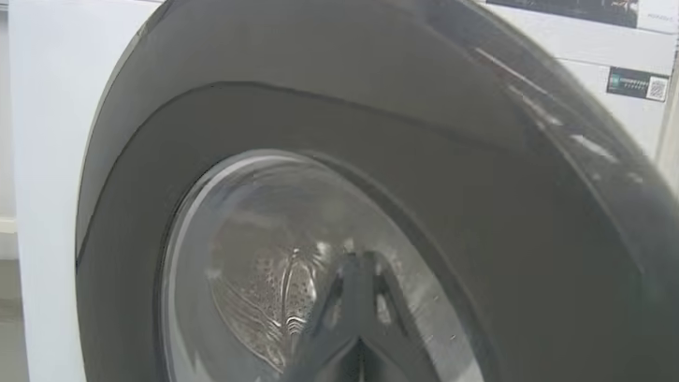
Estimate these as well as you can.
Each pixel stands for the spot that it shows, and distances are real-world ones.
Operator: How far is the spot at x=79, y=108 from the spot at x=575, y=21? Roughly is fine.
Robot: They're about 0.43 meters apart.
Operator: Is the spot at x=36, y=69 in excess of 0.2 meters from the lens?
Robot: yes
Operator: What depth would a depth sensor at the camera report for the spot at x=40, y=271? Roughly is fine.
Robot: The camera is 0.42 meters from the spot at x=40, y=271.
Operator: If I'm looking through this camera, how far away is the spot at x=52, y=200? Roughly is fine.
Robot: It's 0.40 meters away.
